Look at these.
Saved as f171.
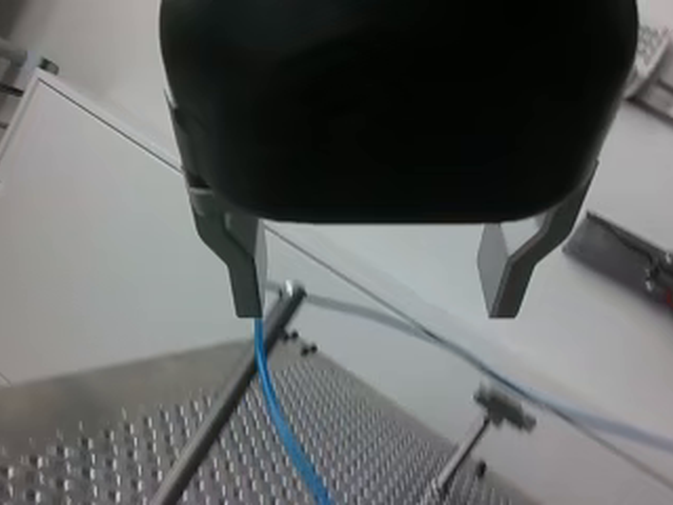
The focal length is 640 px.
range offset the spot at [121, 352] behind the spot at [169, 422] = 0.98 m
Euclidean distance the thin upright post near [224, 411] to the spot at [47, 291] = 1.35 m
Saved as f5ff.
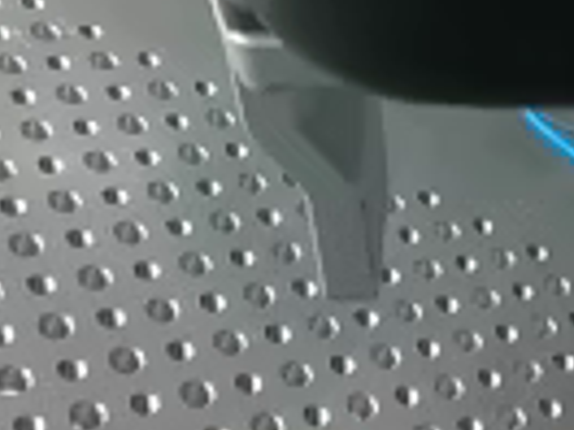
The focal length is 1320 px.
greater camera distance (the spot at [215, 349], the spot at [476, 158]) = the spot at [476, 158]
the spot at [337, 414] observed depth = 0.36 m
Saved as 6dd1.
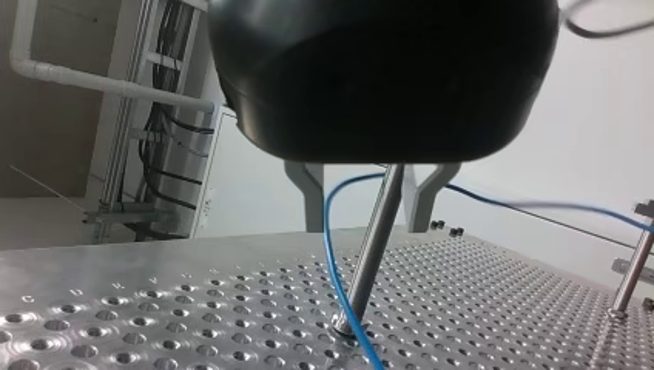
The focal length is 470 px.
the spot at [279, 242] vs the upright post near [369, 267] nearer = the upright post near [369, 267]
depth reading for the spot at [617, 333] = 0.39 m
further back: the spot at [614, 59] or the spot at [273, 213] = the spot at [273, 213]
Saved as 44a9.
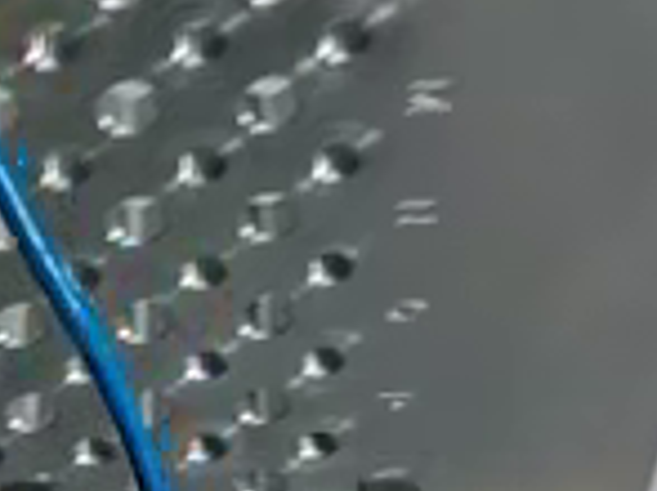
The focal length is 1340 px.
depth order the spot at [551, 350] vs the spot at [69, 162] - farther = the spot at [551, 350]
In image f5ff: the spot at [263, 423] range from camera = 0.36 m
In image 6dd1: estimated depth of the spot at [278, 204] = 1.48 m
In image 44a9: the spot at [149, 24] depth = 0.18 m
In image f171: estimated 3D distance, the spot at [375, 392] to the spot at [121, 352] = 0.85 m
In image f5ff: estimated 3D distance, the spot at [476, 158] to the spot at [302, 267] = 0.09 m
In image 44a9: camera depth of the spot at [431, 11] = 0.19 m
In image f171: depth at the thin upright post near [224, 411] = 0.31 m
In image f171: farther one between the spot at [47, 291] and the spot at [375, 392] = the spot at [47, 291]
